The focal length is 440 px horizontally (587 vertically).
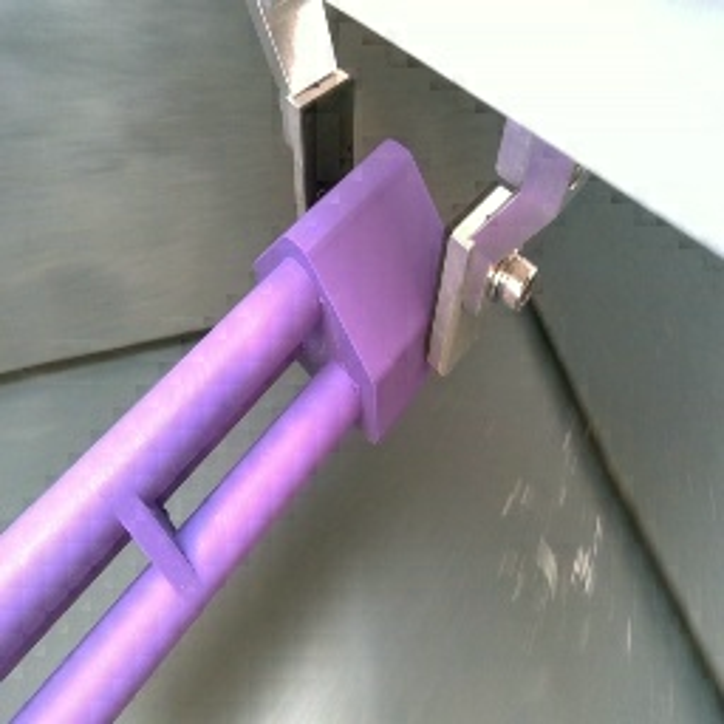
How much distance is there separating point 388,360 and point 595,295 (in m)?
0.152

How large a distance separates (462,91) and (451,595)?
0.648 feet

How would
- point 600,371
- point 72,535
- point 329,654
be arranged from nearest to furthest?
point 72,535
point 329,654
point 600,371

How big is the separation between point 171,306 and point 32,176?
3.19 inches

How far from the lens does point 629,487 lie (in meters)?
0.196

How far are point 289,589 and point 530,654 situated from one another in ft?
0.331

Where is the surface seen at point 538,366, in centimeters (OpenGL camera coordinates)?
(10.2, -0.1, -24.2)

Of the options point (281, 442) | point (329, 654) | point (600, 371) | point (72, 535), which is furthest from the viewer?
point (600, 371)

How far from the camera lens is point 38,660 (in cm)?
17.8

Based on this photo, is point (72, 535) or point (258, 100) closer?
point (72, 535)

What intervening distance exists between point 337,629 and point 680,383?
168 millimetres

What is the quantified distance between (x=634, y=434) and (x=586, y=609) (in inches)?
2.48

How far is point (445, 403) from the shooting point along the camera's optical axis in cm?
23.2

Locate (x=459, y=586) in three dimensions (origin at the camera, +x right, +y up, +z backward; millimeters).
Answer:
(46, -72, -190)

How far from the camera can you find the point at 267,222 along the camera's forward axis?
0.242m

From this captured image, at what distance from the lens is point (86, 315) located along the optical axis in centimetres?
23.6

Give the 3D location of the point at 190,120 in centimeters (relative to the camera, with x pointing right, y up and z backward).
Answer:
(-8.4, 9.5, -22.8)

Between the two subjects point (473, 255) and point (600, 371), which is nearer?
point (473, 255)

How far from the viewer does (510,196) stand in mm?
111

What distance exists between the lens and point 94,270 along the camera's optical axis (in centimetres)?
23.3

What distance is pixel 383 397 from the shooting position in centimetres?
13.4

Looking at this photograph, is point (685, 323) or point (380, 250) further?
point (685, 323)

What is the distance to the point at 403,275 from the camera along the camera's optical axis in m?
0.133
